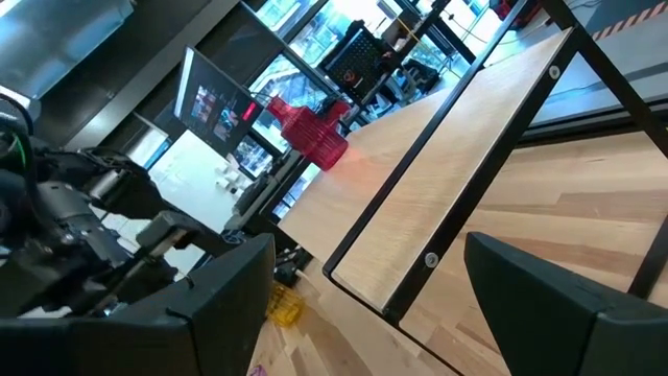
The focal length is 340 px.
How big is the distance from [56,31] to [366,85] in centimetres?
229.7

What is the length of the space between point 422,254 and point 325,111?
10.054 ft

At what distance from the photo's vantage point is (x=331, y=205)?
14.35 inches

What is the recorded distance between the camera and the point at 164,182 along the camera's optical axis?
3.203 meters

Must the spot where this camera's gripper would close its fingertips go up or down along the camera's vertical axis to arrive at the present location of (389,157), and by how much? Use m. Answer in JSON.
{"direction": "up", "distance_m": 0.048}

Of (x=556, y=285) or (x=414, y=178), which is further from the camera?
(x=414, y=178)

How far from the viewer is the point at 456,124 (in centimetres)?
24.1

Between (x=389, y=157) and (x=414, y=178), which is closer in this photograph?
(x=414, y=178)

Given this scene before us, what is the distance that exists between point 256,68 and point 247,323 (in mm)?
3538

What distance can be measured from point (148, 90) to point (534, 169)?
3.365 m

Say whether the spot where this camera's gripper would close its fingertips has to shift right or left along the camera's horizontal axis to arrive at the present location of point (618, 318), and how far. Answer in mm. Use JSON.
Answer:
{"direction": "right", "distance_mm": 36}

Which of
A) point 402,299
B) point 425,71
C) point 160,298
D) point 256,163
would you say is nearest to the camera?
point 160,298

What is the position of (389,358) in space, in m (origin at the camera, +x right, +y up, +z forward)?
(0.052, -0.180, 0.357)

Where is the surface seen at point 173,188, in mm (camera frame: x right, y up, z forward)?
(-1603, 3, 3230)

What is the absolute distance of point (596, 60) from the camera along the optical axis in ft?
0.706

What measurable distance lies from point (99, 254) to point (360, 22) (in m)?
2.609

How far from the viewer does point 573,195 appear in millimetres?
311

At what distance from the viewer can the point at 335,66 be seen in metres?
2.499

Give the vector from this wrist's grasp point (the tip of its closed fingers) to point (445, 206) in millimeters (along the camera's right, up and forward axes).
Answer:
(44, 9, 68)

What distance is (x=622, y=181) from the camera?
28.1cm

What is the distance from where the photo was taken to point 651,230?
0.776 ft

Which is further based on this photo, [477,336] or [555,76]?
[477,336]

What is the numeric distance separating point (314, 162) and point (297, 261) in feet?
1.163

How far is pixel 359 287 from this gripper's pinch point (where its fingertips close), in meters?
0.089

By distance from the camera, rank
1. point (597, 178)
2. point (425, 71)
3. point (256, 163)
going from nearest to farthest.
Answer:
1. point (597, 178)
2. point (256, 163)
3. point (425, 71)

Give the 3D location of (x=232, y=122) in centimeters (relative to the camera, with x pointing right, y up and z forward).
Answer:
(-44.0, 26.7, 136.6)

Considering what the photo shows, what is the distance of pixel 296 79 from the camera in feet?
11.553
